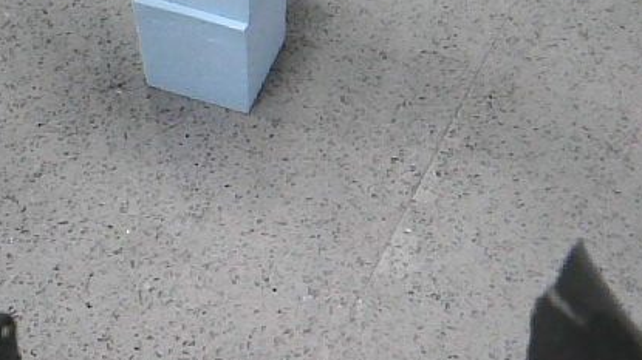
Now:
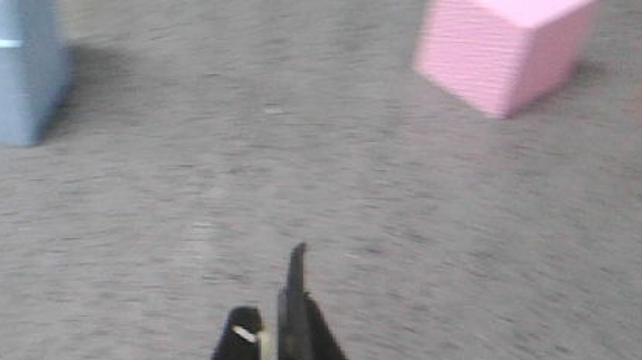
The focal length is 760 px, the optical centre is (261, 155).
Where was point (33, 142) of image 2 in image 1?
[249, 110]
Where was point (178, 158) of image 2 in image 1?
[389, 148]
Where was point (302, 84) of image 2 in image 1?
[524, 75]
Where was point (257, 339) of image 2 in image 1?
on the gripper
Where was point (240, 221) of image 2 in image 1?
[447, 232]
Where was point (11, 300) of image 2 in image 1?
[228, 280]
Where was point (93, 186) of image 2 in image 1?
[305, 167]
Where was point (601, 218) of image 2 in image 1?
out of view
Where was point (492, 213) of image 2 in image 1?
out of view
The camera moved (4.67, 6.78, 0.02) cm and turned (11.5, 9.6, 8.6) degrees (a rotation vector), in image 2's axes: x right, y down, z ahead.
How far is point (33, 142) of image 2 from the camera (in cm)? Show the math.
Match in image 1: (249, 110)
Lens distortion: small
Without the rotation = (249, 110) rotated by (-11.5, -9.6, -8.6) degrees = (124, 276)
Shift in y = 276 − 142 = 134 px
Pixels from centre = 276 − 155 = 121 px
Depth = (focal length × move down − pixels from centre × move ahead) ÷ shift = (760 × 6.78 − 121 × 0.02) ÷ 134 = (5152.8 − 2.42) ÷ 134 = 5150.38 ÷ 134 = 38.4 cm
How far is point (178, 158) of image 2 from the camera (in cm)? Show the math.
Match in image 1: (389, 148)
Lens distortion: small
Without the rotation = (389, 148) rotated by (-11.5, -9.6, -8.6) degrees = (271, 291)
Shift in y = 291 − 158 = 133 px
Pixels from centre = 291 − 155 = 136 px
Depth = (focal length × move down − pixels from centre × move ahead) ÷ shift = (760 × 6.78 − 136 × 0.02) ÷ 133 = (5152.8 − 2.72) ÷ 133 = 5150.08 ÷ 133 = 38.7 cm
